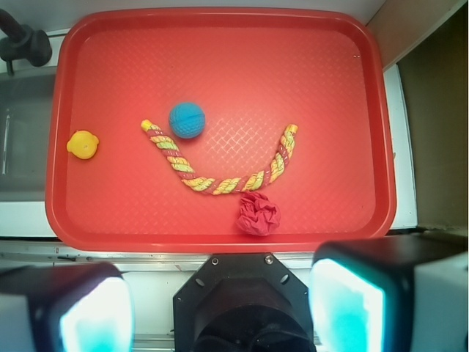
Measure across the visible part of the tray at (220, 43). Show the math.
True size ~ 40.8 cm
Opposite edges: (50, 130), (389, 130)
Size in the image = 389 - 50 = 339 px
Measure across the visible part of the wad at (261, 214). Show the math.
True size ~ 4.3 cm
Opposite edges: (239, 210), (280, 218)
Size in the image = sqrt((280 - 239)**2 + (218 - 210)**2) = 42 px
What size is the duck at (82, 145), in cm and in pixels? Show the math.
True size ~ 3.3 cm
Opposite edges: (76, 157), (90, 132)
Size in the image = sqrt((90 - 76)**2 + (157 - 132)**2) = 29 px
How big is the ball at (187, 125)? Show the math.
True size ~ 3.8 cm
Opposite edges: (187, 102), (187, 138)
Size in the image = 138 - 102 = 36 px
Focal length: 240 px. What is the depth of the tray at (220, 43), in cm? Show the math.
Depth = focal length * true size / size in the image = 240 * 40.8 / 339 = 28.9 cm
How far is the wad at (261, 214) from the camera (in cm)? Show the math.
Depth = focal length * true size / size in the image = 240 * 4.3 / 42 = 24.6 cm
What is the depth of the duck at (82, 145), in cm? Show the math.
Depth = focal length * true size / size in the image = 240 * 3.3 / 29 = 27.3 cm
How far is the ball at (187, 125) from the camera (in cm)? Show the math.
Depth = focal length * true size / size in the image = 240 * 3.8 / 36 = 25.3 cm
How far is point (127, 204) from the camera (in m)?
0.277
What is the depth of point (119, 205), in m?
0.277
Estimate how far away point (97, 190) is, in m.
0.278
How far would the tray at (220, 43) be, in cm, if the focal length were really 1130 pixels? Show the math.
Depth = focal length * true size / size in the image = 1130 * 40.8 / 339 = 136.0 cm
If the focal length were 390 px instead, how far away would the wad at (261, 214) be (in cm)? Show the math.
Depth = focal length * true size / size in the image = 390 * 4.3 / 42 = 39.9 cm
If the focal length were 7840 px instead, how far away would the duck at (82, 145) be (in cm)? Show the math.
Depth = focal length * true size / size in the image = 7840 * 3.3 / 29 = 892.1 cm
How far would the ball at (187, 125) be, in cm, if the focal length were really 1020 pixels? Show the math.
Depth = focal length * true size / size in the image = 1020 * 3.8 / 36 = 107.7 cm
